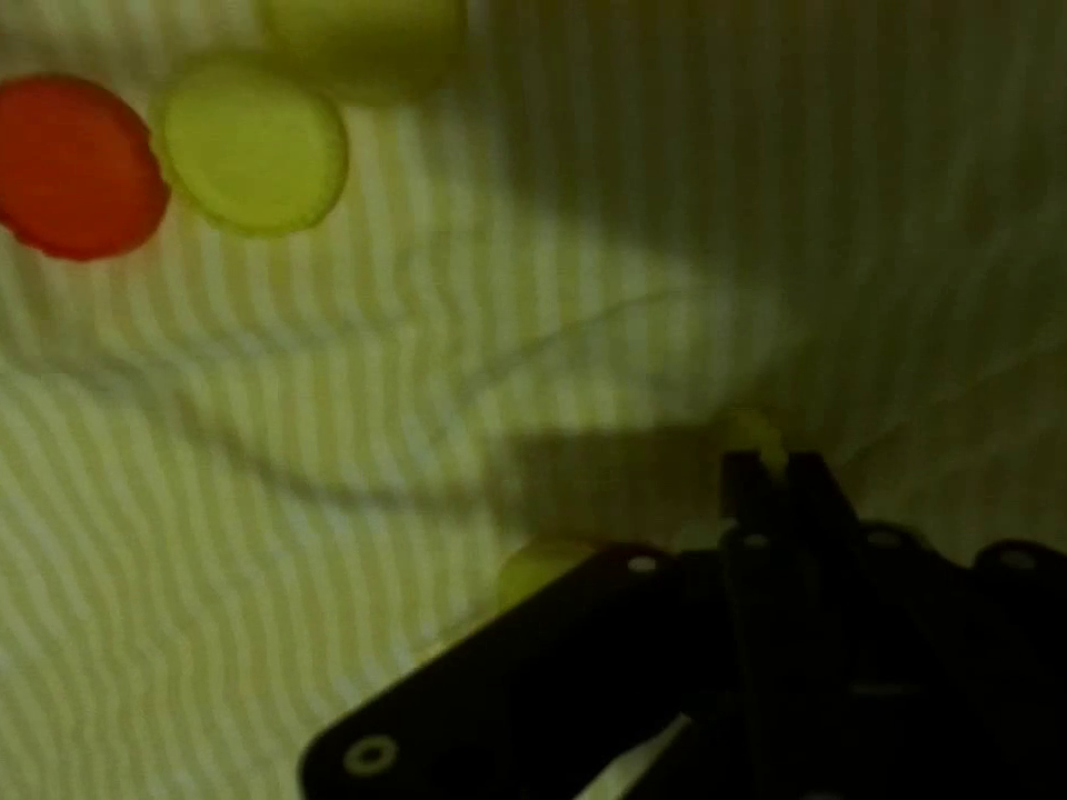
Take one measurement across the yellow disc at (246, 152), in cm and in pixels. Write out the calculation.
Real span ≈ 3.1 cm
Edge pixels: (205, 214), (296, 79)
Apparent span = √((296 − 205)² + (214 − 79)²) = 163 px
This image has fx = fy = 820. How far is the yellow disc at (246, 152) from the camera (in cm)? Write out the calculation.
Distance from the camera = focal length × real span / apparent span = 820 × 3.1 / 163 = 15.6 cm
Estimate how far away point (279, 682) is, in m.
0.202
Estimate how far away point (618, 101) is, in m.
0.145
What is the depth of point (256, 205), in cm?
15.1
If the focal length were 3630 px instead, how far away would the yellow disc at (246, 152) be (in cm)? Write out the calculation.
Distance from the camera = focal length × real span / apparent span = 3630 × 3.1 / 163 = 69.0 cm
